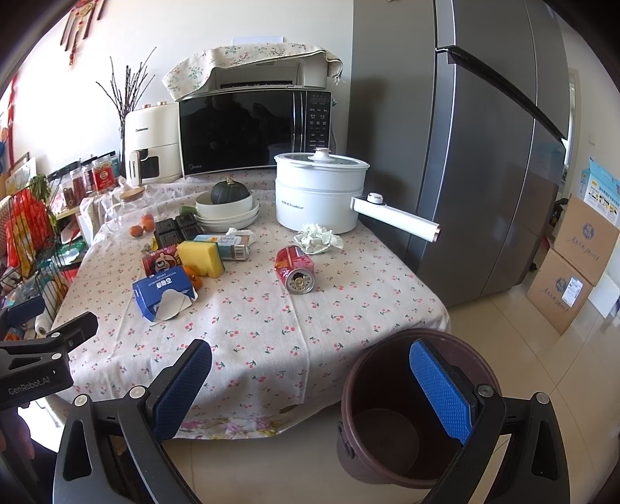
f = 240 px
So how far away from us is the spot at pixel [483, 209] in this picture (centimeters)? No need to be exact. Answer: 53 centimeters
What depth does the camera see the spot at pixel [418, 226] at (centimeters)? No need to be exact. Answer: 44 centimeters
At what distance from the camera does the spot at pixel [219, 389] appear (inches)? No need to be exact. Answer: 10 inches
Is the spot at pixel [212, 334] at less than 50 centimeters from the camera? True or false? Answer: true
